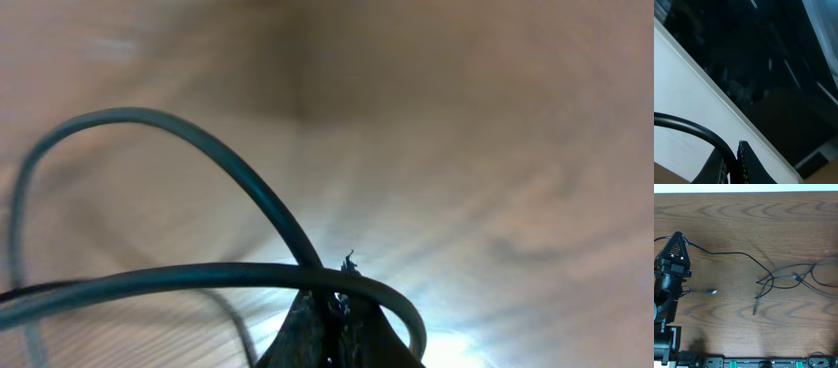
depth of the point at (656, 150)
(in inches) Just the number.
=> 23.6
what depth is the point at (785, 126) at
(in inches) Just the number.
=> 37.2
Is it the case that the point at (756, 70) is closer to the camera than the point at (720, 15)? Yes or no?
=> No.
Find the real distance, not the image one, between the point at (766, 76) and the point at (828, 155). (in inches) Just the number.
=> 27.1
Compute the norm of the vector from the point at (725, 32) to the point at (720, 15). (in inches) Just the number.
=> 2.5
